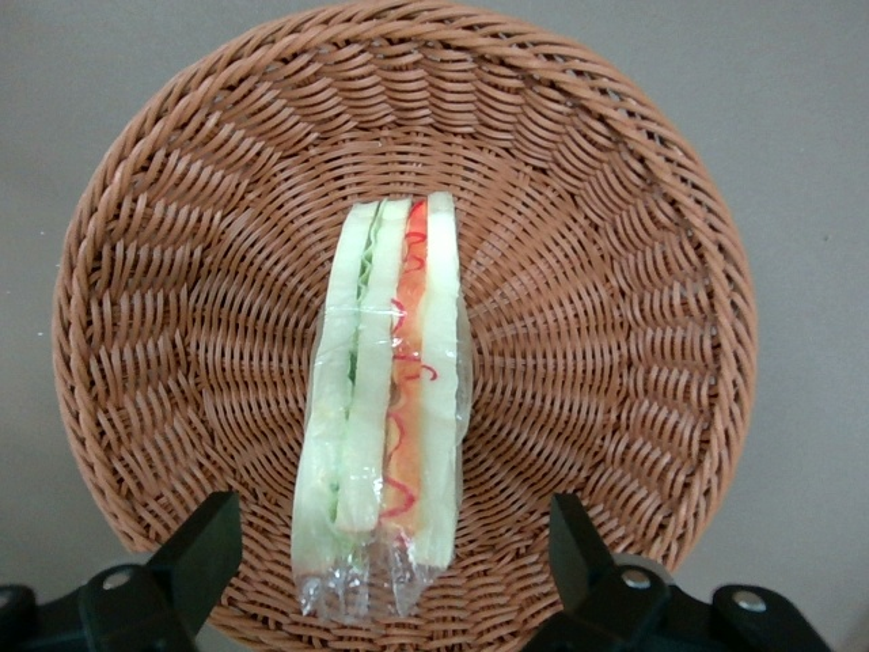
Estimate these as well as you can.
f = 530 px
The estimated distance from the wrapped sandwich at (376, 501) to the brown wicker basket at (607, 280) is 16 cm.
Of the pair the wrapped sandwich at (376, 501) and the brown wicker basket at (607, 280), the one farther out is the brown wicker basket.
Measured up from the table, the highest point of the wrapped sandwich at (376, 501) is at 14 cm.
